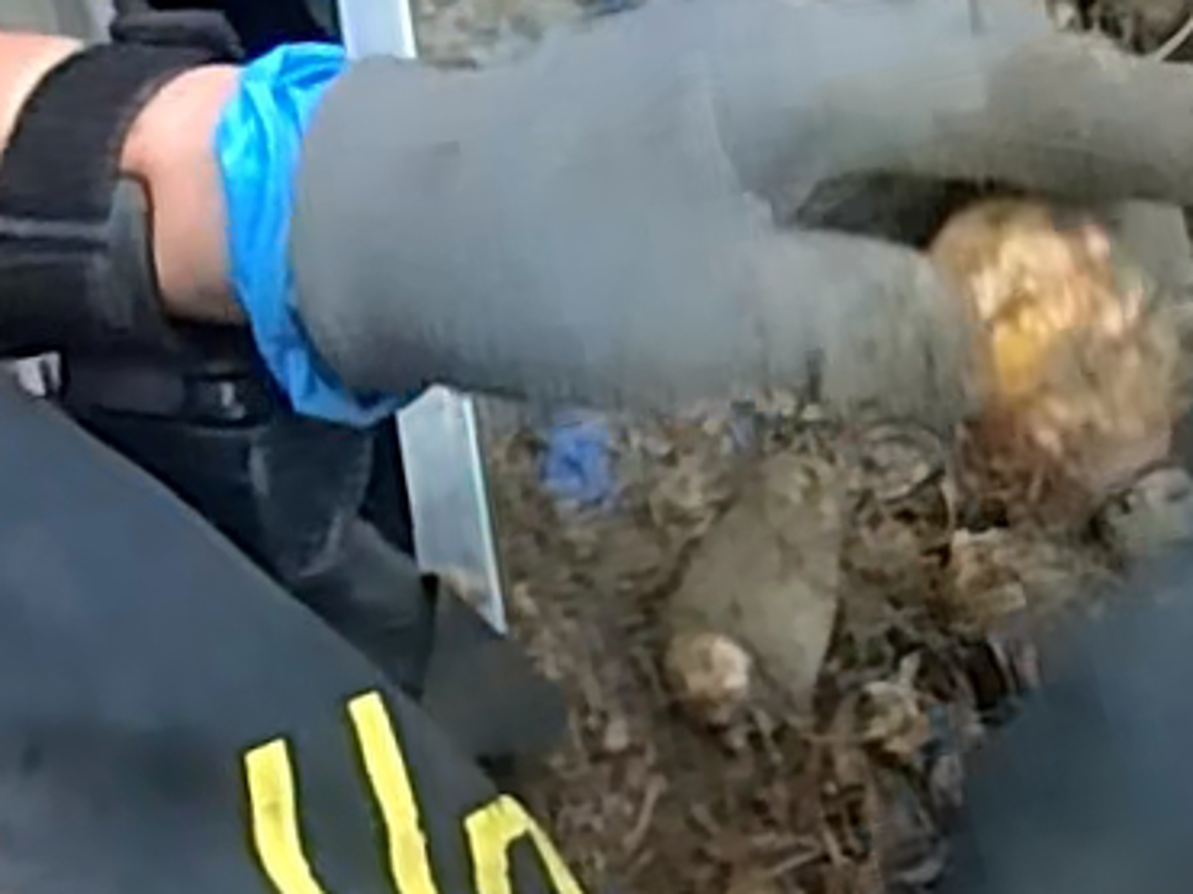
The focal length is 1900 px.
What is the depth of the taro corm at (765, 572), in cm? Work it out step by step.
Edge pixels: (808, 456), (712, 726)
Actual size ≈ 7.1 cm
Size in pixels = √((808 - 712)² + (726 - 456)²) = 287 px
Distance = focal length × actual size / size in pixels = 1900 × 7.1 / 287 = 47.0 cm
